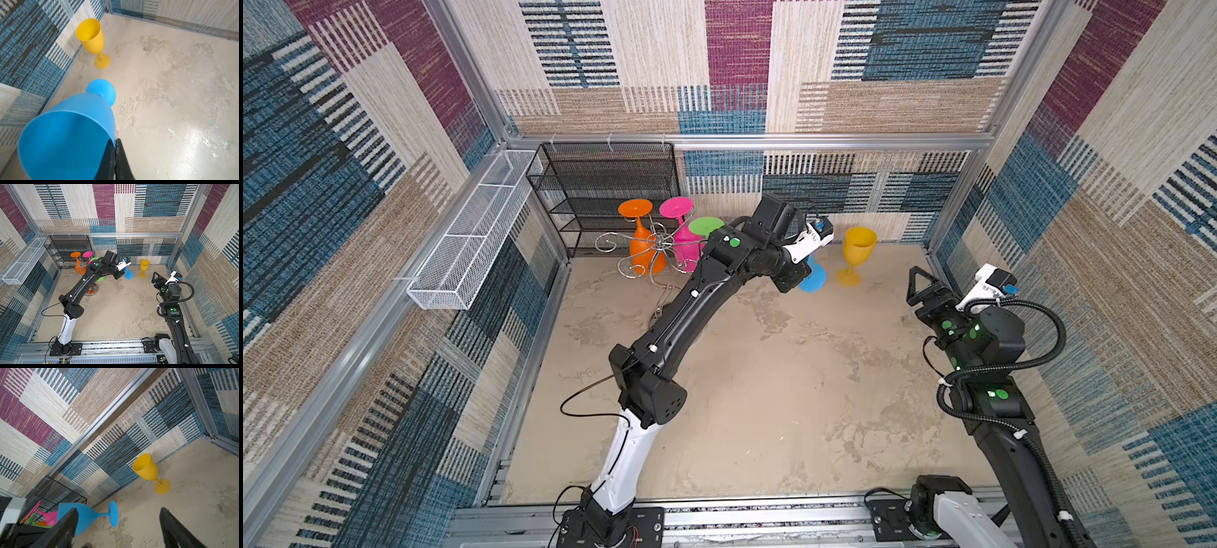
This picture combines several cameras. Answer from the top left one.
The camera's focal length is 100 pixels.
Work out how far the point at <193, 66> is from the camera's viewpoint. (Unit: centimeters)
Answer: 40.5 cm
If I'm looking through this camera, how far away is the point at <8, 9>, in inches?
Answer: 9.6 in
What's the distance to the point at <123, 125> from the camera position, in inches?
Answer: 14.5 in
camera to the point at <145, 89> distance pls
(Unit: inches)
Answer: 15.7 in
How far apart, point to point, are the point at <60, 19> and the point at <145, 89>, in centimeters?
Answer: 42.3 cm
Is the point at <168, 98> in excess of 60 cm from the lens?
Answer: no
